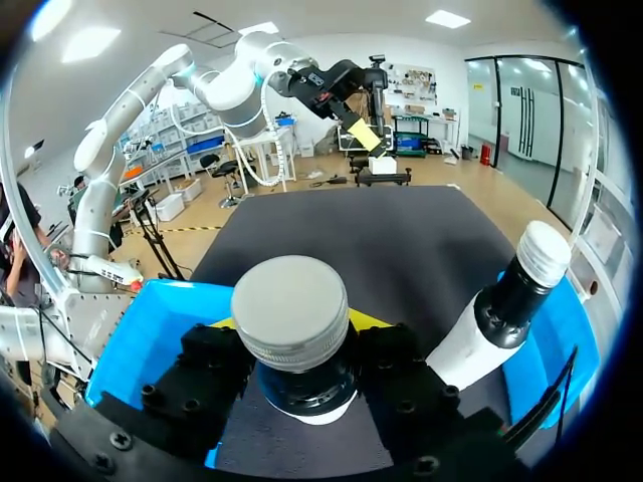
Input: Tell me the distance between pixel (161, 111) and pixel (446, 129). I need it in meters.
Output: 6.20 m
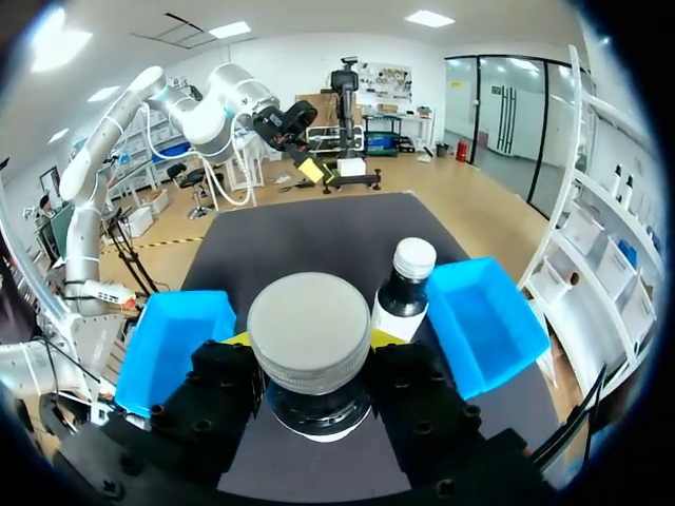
Input: Tell me the distance between the grey cap located at (308, 332) and the standing bottle located at (406, 278). I need it in meters.
Output: 0.15 m
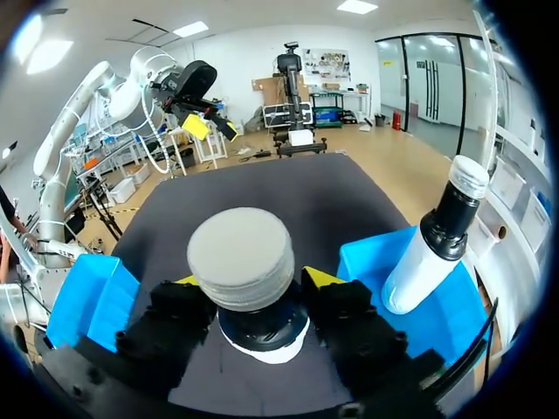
Input: Tell me the distance between the cap located at (240, 257) and pixel (348, 137). I need it in meters.
Output: 3.34 m
